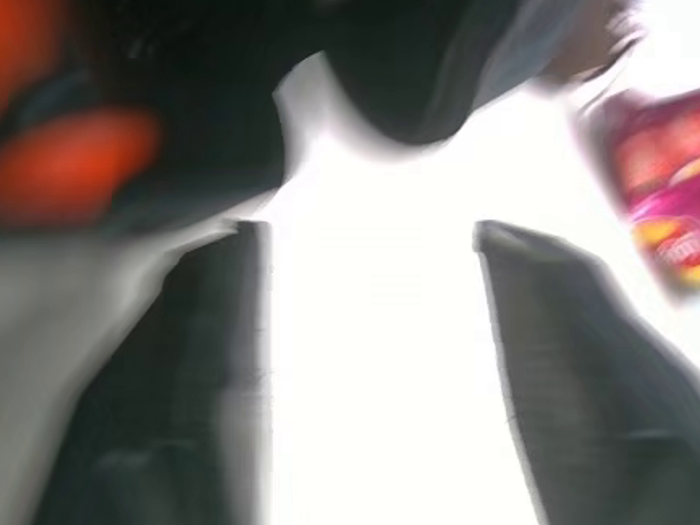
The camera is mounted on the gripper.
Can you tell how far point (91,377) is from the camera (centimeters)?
6.6 cm
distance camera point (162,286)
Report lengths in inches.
3.0 in
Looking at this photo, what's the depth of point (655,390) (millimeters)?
64 mm
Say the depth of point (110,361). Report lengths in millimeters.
66 mm
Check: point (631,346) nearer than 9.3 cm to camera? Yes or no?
Yes
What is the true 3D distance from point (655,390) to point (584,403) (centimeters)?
0.7 cm
